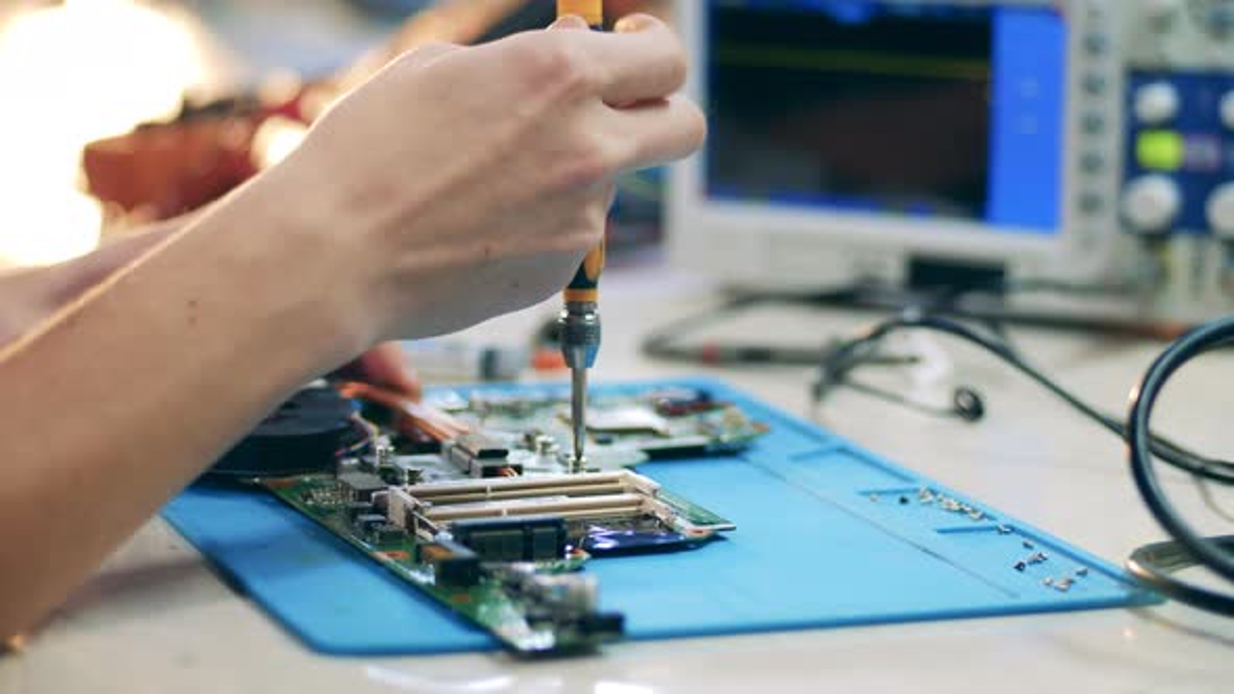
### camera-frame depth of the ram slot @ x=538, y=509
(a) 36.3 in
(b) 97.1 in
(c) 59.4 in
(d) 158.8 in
(a) 36.3 in

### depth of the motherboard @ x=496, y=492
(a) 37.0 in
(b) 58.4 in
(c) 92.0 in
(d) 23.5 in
(a) 37.0 in

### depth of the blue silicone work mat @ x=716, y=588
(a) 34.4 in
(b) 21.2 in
(a) 34.4 in

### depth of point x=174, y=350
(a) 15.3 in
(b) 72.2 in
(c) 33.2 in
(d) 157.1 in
(c) 33.2 in

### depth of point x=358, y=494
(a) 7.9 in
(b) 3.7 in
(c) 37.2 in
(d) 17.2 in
(c) 37.2 in

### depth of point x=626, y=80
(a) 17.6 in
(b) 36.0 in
(b) 36.0 in

